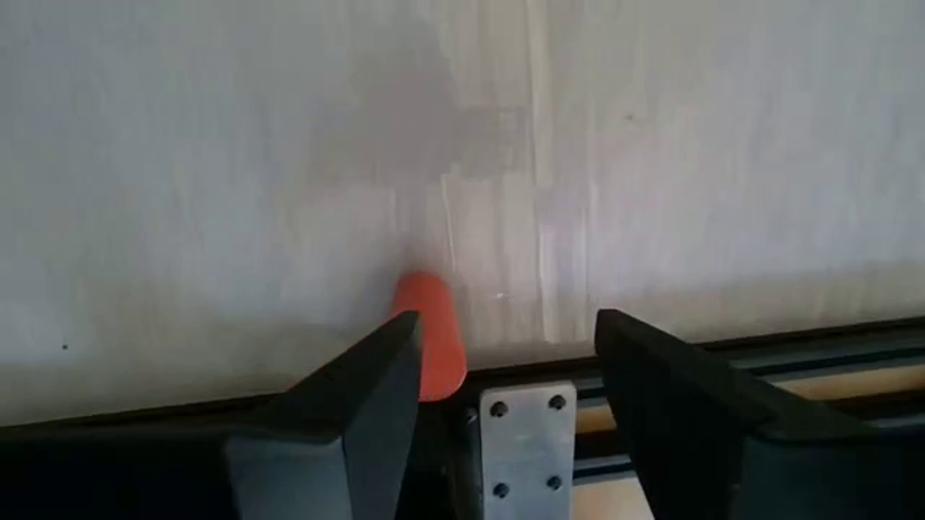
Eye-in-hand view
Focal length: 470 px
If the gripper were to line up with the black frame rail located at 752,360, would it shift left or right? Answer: right
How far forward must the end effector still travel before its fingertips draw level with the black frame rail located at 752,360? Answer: approx. 4.7in
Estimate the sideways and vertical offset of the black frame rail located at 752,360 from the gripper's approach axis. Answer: right 5.8in, then down 3.2in
